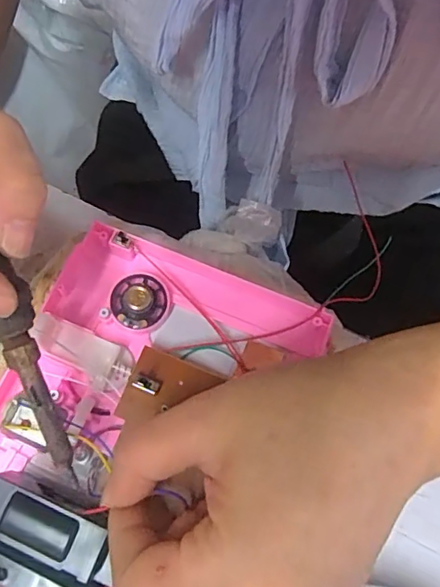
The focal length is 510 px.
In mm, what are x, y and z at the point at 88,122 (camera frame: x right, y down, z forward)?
(-222, -288, 825)

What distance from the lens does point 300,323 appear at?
0.844 feet

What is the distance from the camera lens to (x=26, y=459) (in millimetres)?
234

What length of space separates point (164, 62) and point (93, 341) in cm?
13.7

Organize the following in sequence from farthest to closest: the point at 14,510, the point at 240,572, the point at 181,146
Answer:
the point at 181,146
the point at 14,510
the point at 240,572

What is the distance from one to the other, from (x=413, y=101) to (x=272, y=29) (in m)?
0.071

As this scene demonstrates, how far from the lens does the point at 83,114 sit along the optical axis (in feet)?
2.676

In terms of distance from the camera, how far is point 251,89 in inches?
9.91

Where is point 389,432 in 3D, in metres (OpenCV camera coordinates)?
(0.054, 0.044, 0.173)

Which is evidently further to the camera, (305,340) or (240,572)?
(305,340)

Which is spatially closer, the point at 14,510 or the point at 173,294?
the point at 14,510

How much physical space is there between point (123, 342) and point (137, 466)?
82mm

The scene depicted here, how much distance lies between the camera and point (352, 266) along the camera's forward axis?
0.381 metres

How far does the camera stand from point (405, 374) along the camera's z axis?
7.11 inches

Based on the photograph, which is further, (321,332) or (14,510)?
(321,332)

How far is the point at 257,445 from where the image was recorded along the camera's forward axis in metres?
0.163

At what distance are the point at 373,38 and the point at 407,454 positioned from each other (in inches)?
6.29

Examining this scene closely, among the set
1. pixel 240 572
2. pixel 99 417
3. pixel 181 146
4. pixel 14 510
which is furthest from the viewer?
pixel 181 146

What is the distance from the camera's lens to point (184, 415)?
18.1cm

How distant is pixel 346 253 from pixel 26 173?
0.255 metres

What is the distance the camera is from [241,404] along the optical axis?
17.6 centimetres

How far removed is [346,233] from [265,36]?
0.562ft

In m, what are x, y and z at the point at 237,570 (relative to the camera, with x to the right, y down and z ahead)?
(0.004, 0.076, 0.148)
